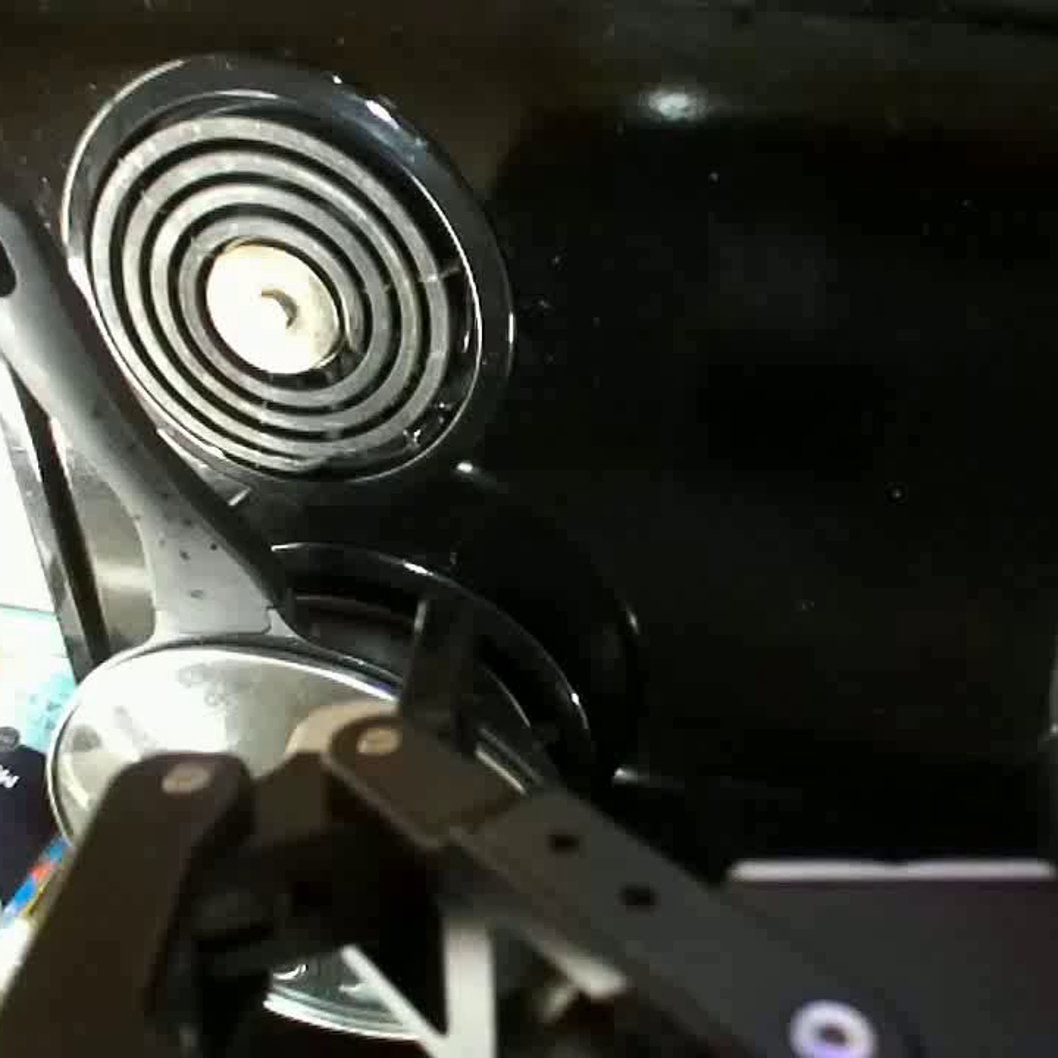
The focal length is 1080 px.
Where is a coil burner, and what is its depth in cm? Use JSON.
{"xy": [276, 229], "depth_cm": 40.3}
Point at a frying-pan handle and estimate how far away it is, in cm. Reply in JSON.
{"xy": [218, 582], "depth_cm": 42.5}
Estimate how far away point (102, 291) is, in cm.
43.4
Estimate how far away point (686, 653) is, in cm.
49.3
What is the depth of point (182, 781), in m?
0.105
